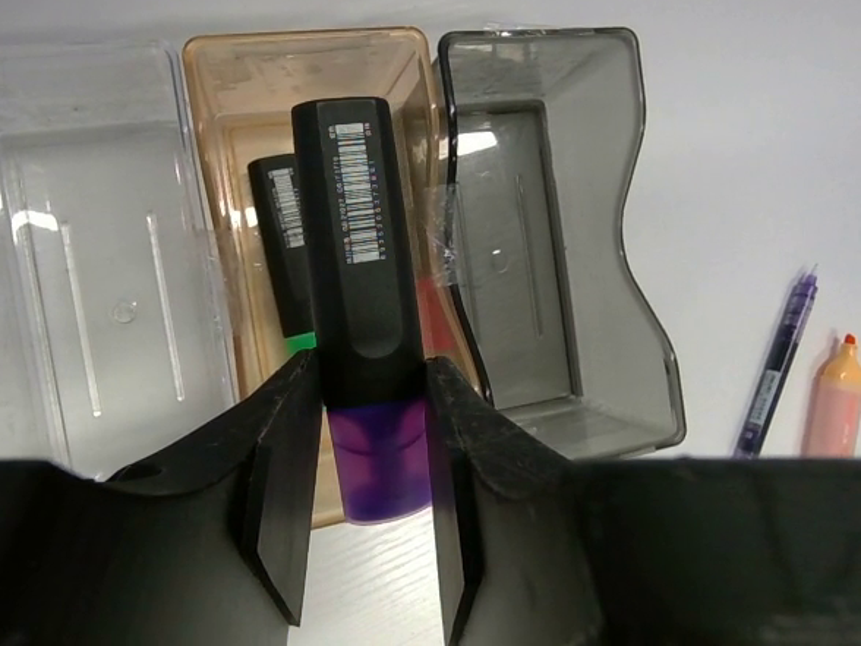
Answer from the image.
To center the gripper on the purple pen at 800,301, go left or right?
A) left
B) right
B) right

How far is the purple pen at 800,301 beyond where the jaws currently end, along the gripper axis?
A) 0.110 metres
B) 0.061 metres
A) 0.110 metres

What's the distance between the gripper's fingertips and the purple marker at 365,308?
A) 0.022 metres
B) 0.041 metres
A) 0.022 metres

